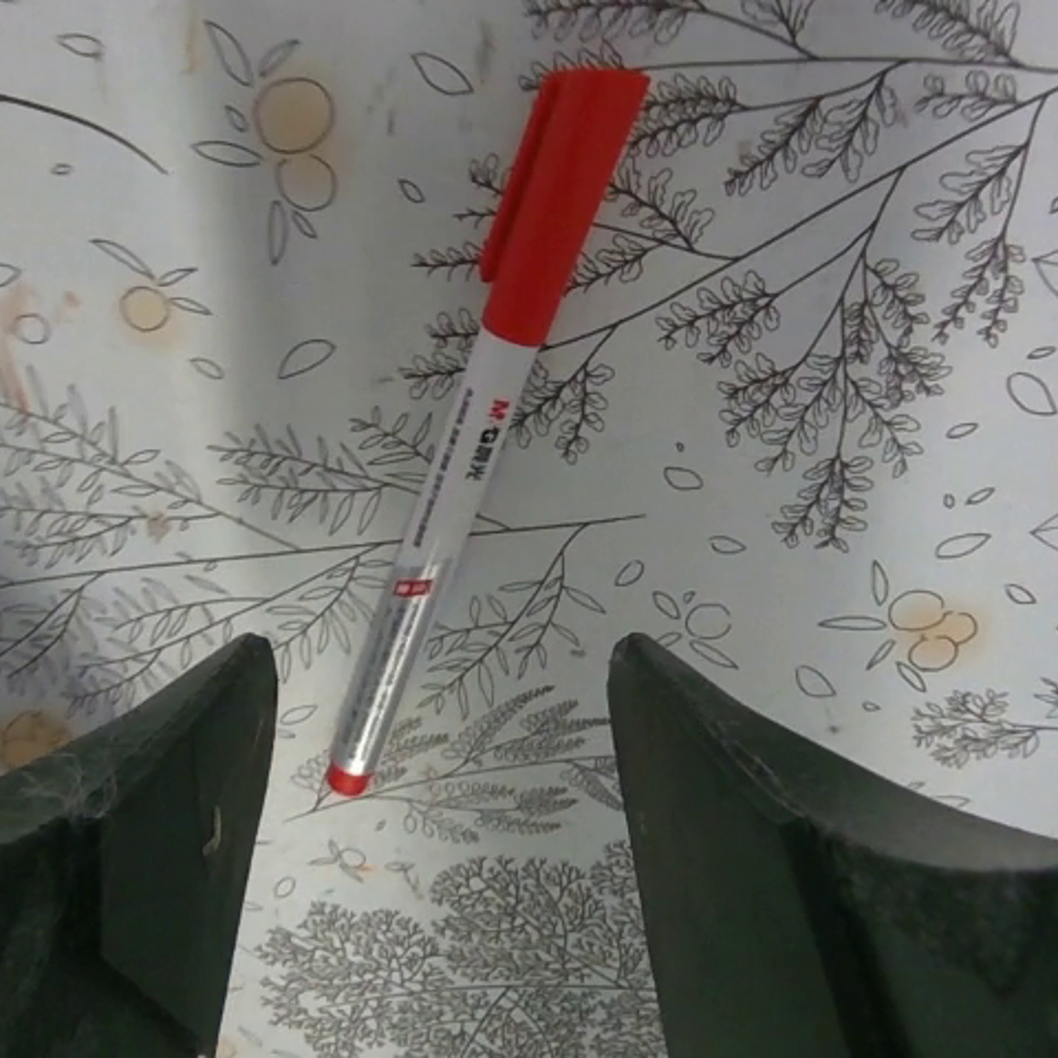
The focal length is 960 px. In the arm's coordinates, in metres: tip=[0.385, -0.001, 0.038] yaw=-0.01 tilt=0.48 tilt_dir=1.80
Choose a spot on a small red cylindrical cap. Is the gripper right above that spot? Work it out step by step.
Small red cylindrical cap: at (349, 783)
Where the gripper would land: (460, 583)
Gap right in the picture ≈ -0.023 m
Gap up in the picture ≈ -0.044 m
Picture right, in the arm's axes = (cos(yaw), sin(yaw)) = (cos(-0.01), sin(-0.01)) = (1.000, -0.010)
Picture up, in the arm's axes = (-sin(yaw), cos(yaw)) = (0.010, 1.000)
Move = gap right × picture right + gap up × picture up = -0.023 × (1.000, -0.010) + (-0.044) × (0.010, 1.000) = (-0.023, -0.044) m
New position = tip + move = (0.385, -0.001) + (-0.023, -0.044) = (0.362, -0.045) m
Distance to move = √((-0.023)² + (-0.044)²) = 0.050 m
Lined up (within 0.02 m)? 0.050 ≥ 0.02, so no
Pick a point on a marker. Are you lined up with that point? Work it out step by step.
Marker: at (589, 100)
Where the gripper would land: (460, 583)
Gap right in the picture ≈ 0.019 m
Gap up in the picture ≈ 0.079 m
Picture right, in the arm's axes = (cos(yaw), sin(yaw)) = (cos(-0.01), sin(-0.01)) = (1.000, -0.010)
Picture up, in the arm's axes = (-sin(yaw), cos(yaw)) = (0.010, 1.000)
Move = gap right × picture right + gap up × picture up = 0.019 × (1.000, -0.010) + 0.079 × (0.010, 1.000) = (0.020, 0.079) m
New position = tip + move = (0.385, -0.001) + (0.020, 0.079) = (0.405, 0.078) m
Distance to move = √(0.020² + 0.079²) = 0.081 m
Lined up (within 0.02 m)? 0.081 ≥ 0.02, so no
